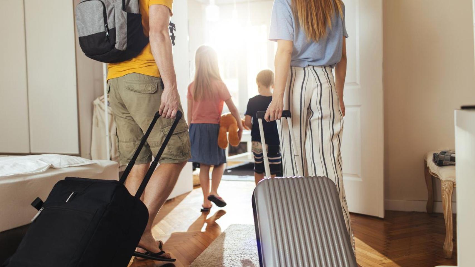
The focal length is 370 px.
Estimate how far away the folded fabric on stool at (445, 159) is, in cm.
213.7
